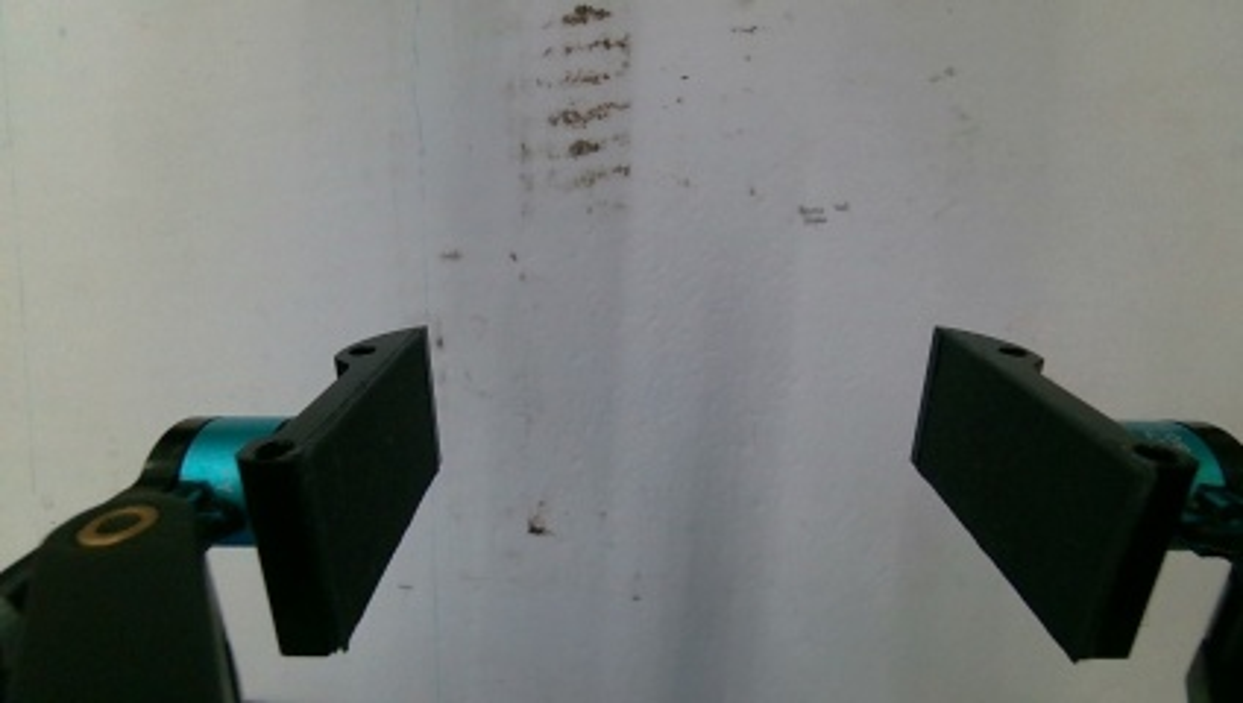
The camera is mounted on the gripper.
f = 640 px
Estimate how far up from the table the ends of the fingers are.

The tips are 10.5 centimetres up.

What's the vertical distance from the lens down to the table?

The camera is at 21.8 centimetres.

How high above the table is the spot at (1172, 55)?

Its height is 0.0 centimetres.

